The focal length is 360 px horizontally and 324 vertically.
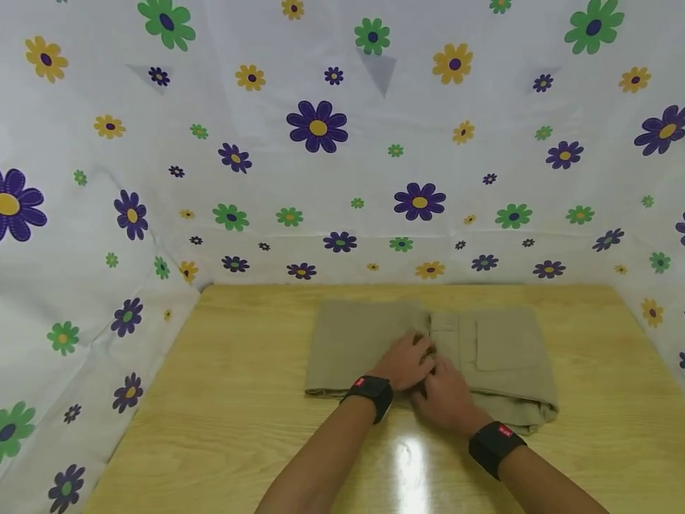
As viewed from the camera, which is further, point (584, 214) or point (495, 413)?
point (584, 214)

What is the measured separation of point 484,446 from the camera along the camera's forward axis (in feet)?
1.53

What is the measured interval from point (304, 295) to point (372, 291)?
0.16 metres

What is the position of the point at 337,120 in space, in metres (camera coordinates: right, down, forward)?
(-0.007, -0.246, 0.601)

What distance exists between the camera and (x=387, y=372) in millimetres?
630

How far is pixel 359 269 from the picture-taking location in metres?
0.87

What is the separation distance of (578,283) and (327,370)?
634 millimetres

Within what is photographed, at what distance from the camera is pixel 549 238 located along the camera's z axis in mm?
745

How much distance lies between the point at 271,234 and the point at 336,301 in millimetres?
217

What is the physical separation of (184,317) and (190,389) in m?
0.20

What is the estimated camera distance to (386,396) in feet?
1.82

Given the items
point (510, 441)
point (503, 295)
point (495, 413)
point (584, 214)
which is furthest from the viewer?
point (503, 295)

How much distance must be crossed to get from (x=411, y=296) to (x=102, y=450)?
0.62 meters

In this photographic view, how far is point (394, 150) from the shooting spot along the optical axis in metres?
0.62

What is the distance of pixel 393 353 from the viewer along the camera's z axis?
665 mm

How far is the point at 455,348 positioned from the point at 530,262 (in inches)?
11.97

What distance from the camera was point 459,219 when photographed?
0.73 metres

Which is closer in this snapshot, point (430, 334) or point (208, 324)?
point (430, 334)

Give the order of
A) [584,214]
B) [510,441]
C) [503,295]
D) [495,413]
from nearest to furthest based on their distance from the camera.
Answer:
1. [510,441]
2. [495,413]
3. [584,214]
4. [503,295]

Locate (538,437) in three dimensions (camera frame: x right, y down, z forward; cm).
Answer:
(33.1, 34.0, 57.4)

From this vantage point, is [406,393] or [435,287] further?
[435,287]

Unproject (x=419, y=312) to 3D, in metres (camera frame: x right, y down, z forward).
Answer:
(0.169, 0.137, 0.790)

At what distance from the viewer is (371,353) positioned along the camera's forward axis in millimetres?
717
